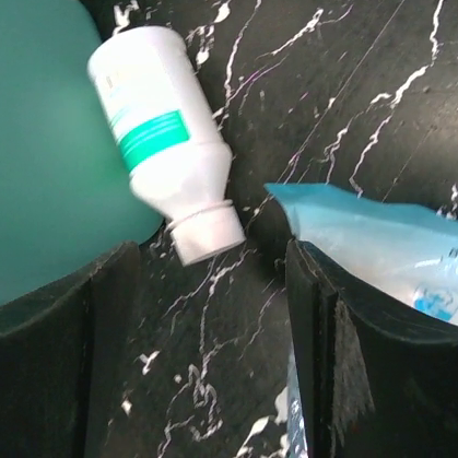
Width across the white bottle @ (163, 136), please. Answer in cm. 4.0 centimetres
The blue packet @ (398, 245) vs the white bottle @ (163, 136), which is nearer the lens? The blue packet
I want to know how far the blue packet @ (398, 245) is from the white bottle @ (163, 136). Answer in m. 0.097 metres
